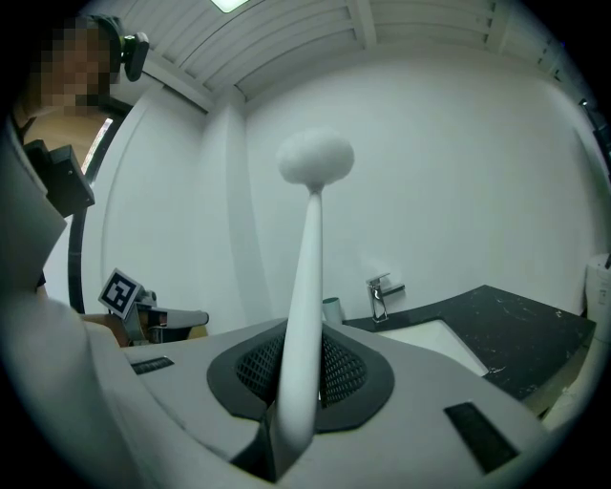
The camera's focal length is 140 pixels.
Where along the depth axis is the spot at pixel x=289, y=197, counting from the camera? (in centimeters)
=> 81.3 cm
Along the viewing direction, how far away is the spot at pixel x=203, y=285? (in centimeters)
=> 73.8 cm
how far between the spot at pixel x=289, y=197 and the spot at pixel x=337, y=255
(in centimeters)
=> 42.7 cm
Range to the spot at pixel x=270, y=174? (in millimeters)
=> 861 mm
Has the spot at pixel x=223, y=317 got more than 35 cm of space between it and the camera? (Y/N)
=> Y
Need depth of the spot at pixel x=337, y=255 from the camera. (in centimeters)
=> 72.2 cm
